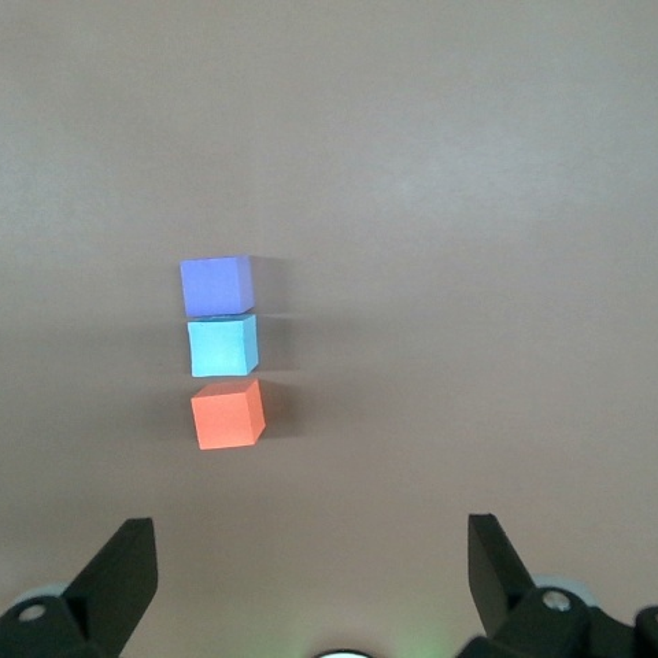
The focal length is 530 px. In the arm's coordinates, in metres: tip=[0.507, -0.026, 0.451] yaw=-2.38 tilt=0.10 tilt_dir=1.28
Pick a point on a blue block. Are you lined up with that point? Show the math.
Blue block: at (217, 284)
Spot straight below the gripper: (367, 318)
Offset right in the picture ≈ -0.156 m
Offset up in the picture ≈ 0.045 m
Picture right, in the arm's axes = (cos(yaw), sin(yaw)) = (cos(-2.38), sin(-2.38)) = (-0.724, -0.690)
Picture up, in the arm's axes = (-sin(yaw), cos(yaw)) = (0.690, -0.724)
Move = offset right × picture right + offset up × picture up = -0.156 × (-0.724, -0.690) + 0.045 × (0.690, -0.724) = (0.144, 0.075) m
Goal = tip + move = (0.507, -0.026) + (0.144, 0.075) = (0.651, 0.049) m
Distance to move = √(0.144² + 0.075²) = 0.162 m
Lined up (within 0.02 m)? 0.162 ≥ 0.02, so no
